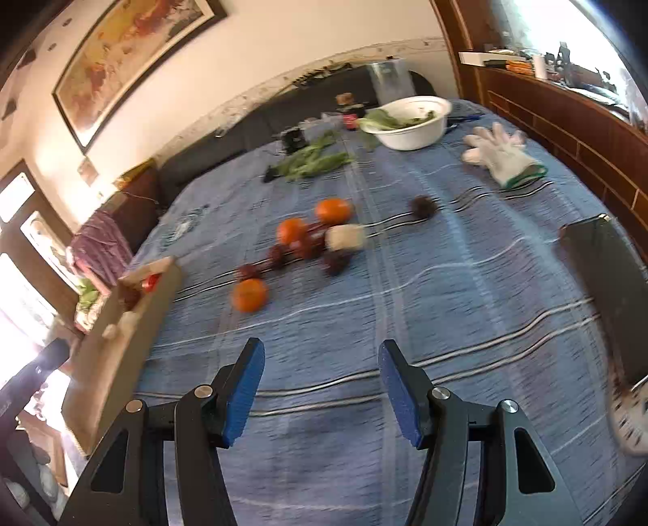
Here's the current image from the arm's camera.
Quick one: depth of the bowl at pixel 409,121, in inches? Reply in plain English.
12.8 inches or so.

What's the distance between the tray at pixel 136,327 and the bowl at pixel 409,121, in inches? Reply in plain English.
About 19.2 inches, straight-line.

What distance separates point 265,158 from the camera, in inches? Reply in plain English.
Around 22.4 inches.

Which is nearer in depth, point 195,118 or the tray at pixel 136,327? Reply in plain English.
Going with the tray at pixel 136,327.

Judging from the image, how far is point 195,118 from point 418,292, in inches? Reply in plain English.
About 73.9 inches, straight-line.

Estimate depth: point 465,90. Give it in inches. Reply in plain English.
I'd estimate 32.5 inches.

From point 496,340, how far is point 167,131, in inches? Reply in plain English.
I get 83.5 inches.

